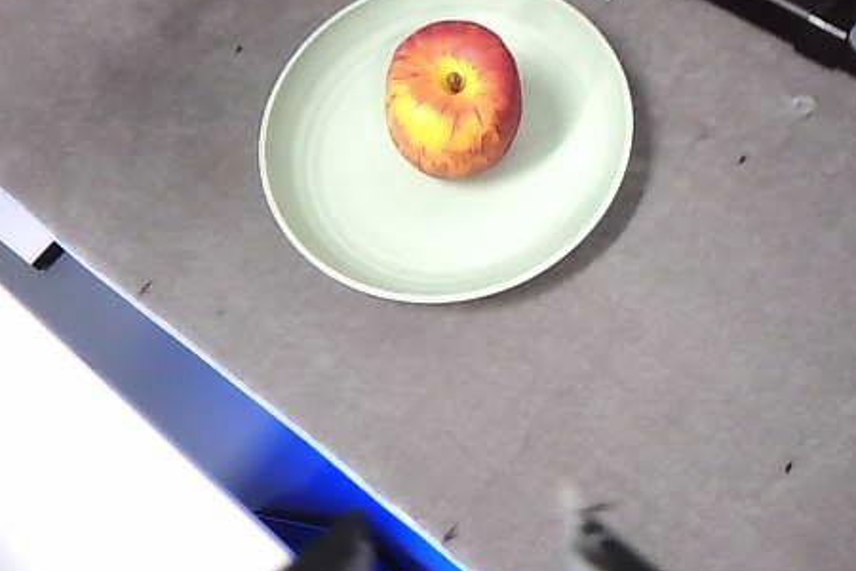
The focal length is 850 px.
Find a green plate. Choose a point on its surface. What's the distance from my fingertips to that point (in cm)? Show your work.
Where the fingertips would meet: at (470, 532), depth ≈ 13.4 cm
Green plate: at (564, 158), depth ≈ 46.0 cm
Forward = object depth - fingertip depth = 46.0 - 13.4 = 32.6 cm
Right of the fingertips ≈ 5.0 cm
Down from the fingertips ≈ -13.7 cm
Straight-line distance = sqrt(forward^2 + right^2 + down^2) = sqrt(32.6^2 + 5.0^2 + (-13.7)^2) = 35.7 cm
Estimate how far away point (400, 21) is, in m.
0.490
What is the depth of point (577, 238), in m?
0.428
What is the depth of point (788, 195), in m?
0.446
